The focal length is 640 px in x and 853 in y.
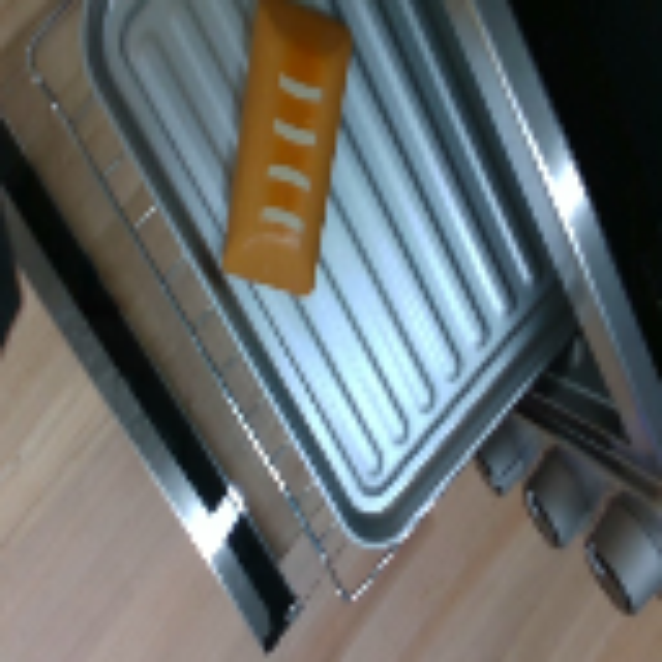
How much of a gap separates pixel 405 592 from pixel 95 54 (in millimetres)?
352

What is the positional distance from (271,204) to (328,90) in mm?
55

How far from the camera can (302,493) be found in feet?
1.520

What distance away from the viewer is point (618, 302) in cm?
28.5

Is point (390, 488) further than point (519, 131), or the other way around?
point (390, 488)

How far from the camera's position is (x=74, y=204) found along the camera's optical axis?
407 millimetres

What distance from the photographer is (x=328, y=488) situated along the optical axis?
390mm

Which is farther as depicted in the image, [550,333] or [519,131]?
[550,333]

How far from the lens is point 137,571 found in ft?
1.418

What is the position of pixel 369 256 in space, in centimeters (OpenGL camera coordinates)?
(2.3, 3.3, -38.2)

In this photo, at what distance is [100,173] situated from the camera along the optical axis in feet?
1.326

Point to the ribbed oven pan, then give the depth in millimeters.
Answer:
(416, 312), 392 millimeters

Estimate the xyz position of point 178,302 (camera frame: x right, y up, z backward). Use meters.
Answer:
(-0.102, 0.013, -0.426)

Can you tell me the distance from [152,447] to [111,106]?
16.2cm

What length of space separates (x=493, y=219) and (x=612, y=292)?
0.393 ft

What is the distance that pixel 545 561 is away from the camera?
52.5 centimetres

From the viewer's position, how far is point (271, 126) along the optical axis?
34.1 centimetres

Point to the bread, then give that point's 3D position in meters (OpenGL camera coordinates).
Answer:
(281, 173), at (-0.027, 0.063, -0.344)
